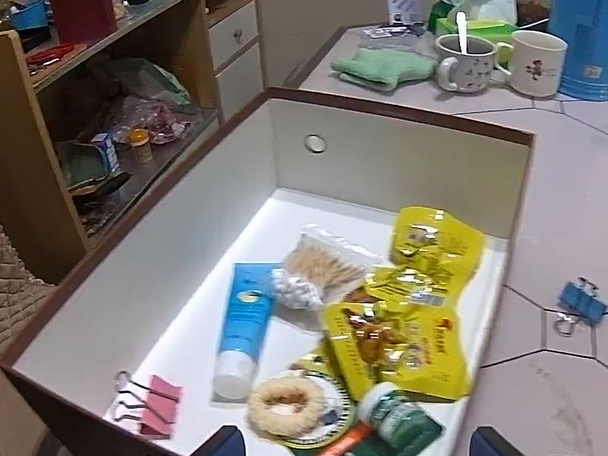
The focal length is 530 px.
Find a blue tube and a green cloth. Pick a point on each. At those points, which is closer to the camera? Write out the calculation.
Blue tube: pixel (251, 295), depth ~ 42.6 cm
Green cloth: pixel (381, 69), depth ~ 71.1 cm
Compare the depths: 42.6 < 71.1
Closer to the camera: blue tube
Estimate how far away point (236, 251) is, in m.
0.48
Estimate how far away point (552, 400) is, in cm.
37.7
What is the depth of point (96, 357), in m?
0.33
